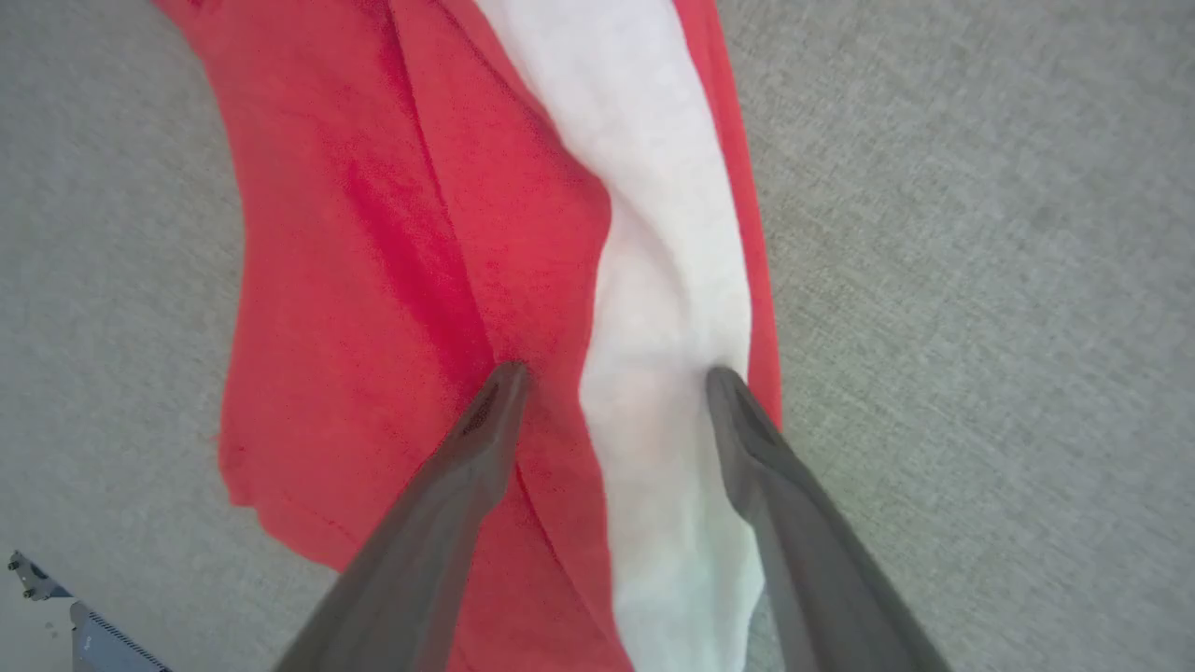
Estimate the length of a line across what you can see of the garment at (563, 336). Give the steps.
True size ≈ 12.5 cm
Endpoints: (234, 336), (775, 336)
Size in pixels = 775 - 234 = 541 px
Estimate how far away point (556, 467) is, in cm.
10.5
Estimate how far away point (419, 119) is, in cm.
9.6
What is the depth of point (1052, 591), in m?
0.10
